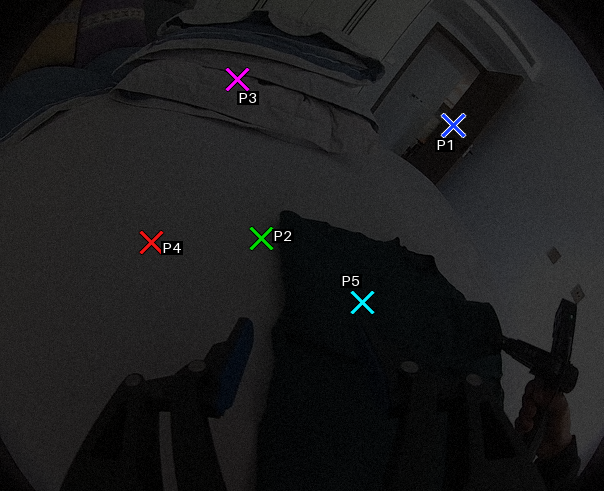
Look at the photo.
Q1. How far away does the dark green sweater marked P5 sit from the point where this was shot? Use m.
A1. approximately 0.254 meters

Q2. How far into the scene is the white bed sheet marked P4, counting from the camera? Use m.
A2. approximately 0.193 meters

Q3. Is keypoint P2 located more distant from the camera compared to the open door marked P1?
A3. no

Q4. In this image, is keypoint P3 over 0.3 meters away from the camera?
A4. yes

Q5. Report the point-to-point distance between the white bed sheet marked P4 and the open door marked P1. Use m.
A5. approximately 3.047 meters

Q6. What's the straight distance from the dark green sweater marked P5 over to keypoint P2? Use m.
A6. approximately 0.139 meters

